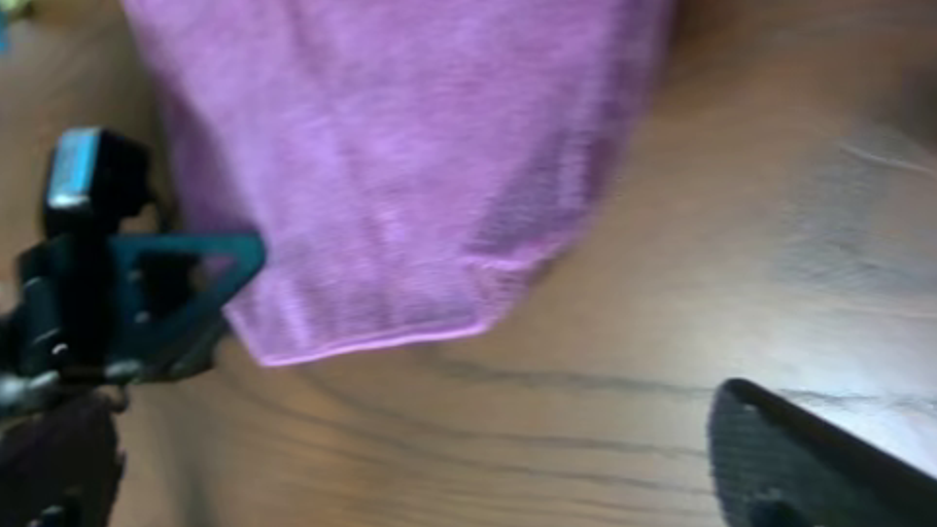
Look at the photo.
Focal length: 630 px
How much does the wrist need to advance for the fingertips to be even with the lilac cloth near (x=397, y=8)? A rough figure will do.
Answer:
15 cm
How much up-down offset separates the lilac cloth near (x=397, y=8) from the TCP's approach line in the tool frame? A rough figure will do.
Answer:
up 4 cm
